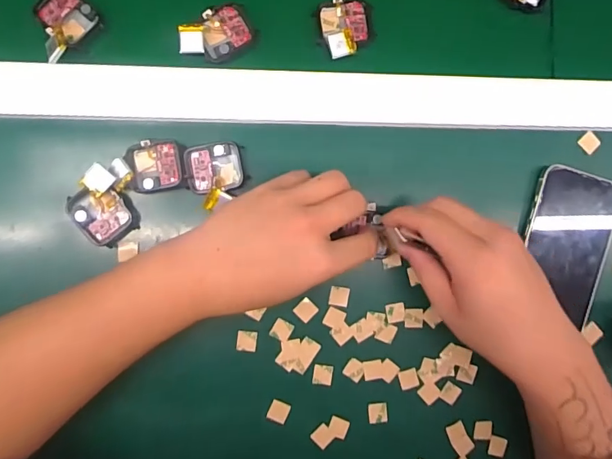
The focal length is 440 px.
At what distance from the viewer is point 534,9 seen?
36.6cm

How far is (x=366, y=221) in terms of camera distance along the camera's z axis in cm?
35.0

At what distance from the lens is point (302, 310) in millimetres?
354

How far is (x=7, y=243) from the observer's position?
32.9 centimetres

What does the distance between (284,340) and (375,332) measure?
0.245 ft

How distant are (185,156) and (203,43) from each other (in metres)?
0.088

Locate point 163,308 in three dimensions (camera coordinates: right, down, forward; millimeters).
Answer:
(-92, 51, 282)

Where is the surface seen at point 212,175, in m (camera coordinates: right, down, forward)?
(-0.072, -0.041, 0.337)

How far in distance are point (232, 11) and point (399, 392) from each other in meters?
0.335

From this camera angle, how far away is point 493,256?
274 millimetres

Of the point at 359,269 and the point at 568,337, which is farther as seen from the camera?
the point at 359,269

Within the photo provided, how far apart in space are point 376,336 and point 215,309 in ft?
0.470

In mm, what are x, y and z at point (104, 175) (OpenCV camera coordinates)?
(-149, -40, 323)

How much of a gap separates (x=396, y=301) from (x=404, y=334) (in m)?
0.029

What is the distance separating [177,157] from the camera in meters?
0.329

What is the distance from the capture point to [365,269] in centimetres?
35.9

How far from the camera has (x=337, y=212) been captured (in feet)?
0.937

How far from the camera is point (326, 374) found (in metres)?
0.358

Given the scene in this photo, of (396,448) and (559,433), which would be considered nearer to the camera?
(559,433)

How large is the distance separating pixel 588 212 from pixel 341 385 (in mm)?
251

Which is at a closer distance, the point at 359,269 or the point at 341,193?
the point at 341,193
